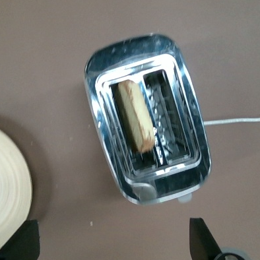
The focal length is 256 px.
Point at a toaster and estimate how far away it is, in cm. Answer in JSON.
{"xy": [167, 185], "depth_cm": 39.1}
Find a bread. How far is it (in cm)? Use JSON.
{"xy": [136, 115], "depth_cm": 36.9}
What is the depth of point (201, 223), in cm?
13.8
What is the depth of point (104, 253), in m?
0.582
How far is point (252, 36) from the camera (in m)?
0.547
